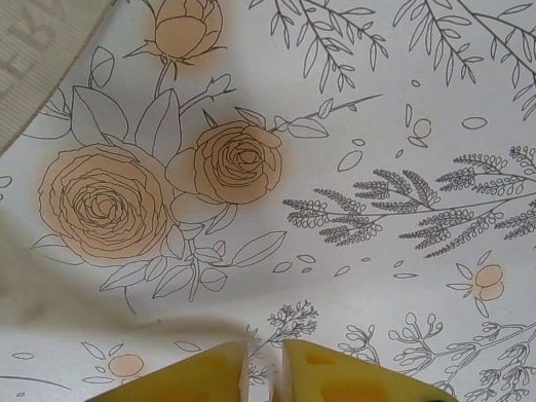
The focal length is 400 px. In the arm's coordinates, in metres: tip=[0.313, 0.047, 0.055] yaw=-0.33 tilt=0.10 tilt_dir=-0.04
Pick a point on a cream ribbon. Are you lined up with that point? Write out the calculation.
Cream ribbon: at (2, 58)
Going straight down, the gripper lands at: (251, 261)
Gap right in the image ≈ -0.063 m
Gap up in the image ≈ 0.065 m
Image right, in the arm's axes = (cos(yaw), sin(yaw)) = (cos(-0.33), sin(-0.33)) = (0.946, -0.324)
Image up, in the arm's axes = (-sin(yaw), cos(yaw)) = (0.324, 0.946)
Move = gap right * image right + gap up * image up = -0.063 * (0.946, -0.324) + 0.065 * (0.324, 0.946) = (-0.039, 0.082) m
Goal = tip + move = (0.313, 0.047) + (-0.039, 0.082) = (0.274, 0.129) m
Distance to move = sqrt((-0.039)^2 + 0.082^2) = 0.091 m
Lined up (within 0.02 m)? 0.091 >= 0.02, so no
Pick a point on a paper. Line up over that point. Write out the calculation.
Paper: at (326, 153)
Going straight down, the gripper lands at: (251, 261)
Gap right in the image ≈ 0.024 m
Gap up in the image ≈ 0.036 m
Image right, in the arm's axes = (cos(yaw), sin(yaw)) = (cos(-0.33), sin(-0.33)) = (0.946, -0.324)
Image up, in the arm's axes = (-sin(yaw), cos(yaw)) = (0.324, 0.946)
Move = gap right * image right + gap up * image up = 0.024 * (0.946, -0.324) + 0.036 * (0.324, 0.946) = (0.034, 0.026) m
Goal = tip + move = (0.313, 0.047) + (0.034, 0.026) = (0.347, 0.073) m
Distance to move = sqrt(0.034^2 + 0.026^2) = 0.043 m
Lined up before the move (within 0.02 m)? 0.043 >= 0.02, so no
